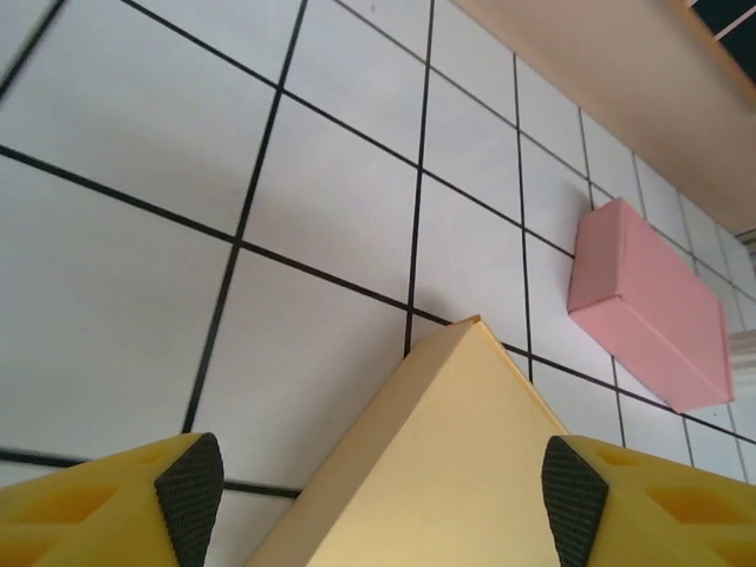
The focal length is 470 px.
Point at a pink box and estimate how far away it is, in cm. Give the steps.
Location: (649, 300)
Opposite edges: (576, 237), (732, 393)
Span in the image = √((732 − 576)² + (393 − 237)²) = 221 px
True span ≈ 17.1 cm
Depth = focal length × true span ÷ span in the image = 470 × 17.1 ÷ 221 = 36.4 cm
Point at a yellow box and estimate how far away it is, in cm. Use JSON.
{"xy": [437, 437], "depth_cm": 19.0}
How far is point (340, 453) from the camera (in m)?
0.199
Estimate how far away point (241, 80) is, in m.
0.243
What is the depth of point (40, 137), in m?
0.178
